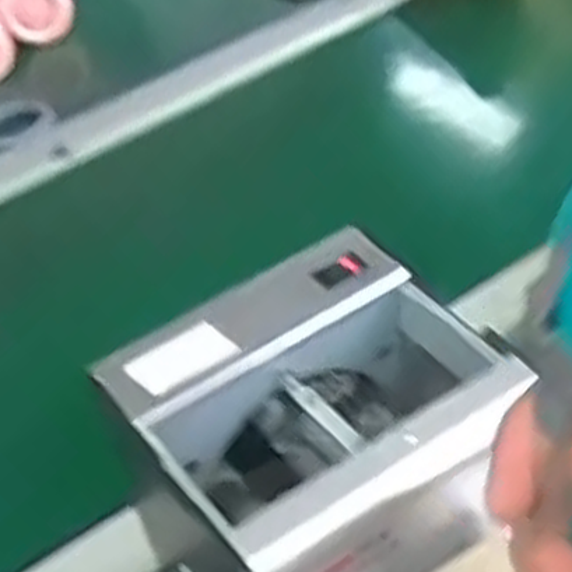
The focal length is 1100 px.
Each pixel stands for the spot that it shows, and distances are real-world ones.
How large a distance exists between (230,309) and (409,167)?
20.86 inches

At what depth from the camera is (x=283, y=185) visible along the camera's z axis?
0.92 meters

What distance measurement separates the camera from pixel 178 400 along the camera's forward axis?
39.5cm

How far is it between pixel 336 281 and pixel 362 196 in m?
0.52

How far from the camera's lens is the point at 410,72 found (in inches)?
34.76

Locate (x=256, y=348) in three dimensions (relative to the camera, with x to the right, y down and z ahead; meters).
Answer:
(-0.011, 0.024, 0.410)

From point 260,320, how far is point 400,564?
10.5cm

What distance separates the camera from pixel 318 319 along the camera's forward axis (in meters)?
0.42

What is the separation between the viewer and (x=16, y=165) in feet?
2.65

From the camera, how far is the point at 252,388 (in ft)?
1.36

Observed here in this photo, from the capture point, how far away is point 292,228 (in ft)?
3.07

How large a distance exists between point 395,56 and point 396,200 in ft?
0.40

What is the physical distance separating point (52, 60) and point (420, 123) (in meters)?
0.31

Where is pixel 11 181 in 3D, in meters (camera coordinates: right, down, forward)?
(-0.191, -0.072, 0.800)

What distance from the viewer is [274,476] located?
1.439 feet

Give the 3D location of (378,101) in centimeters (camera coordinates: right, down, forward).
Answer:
(7.4, -14.5, 89.5)

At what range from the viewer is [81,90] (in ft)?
3.16

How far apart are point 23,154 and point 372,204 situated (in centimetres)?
28.7
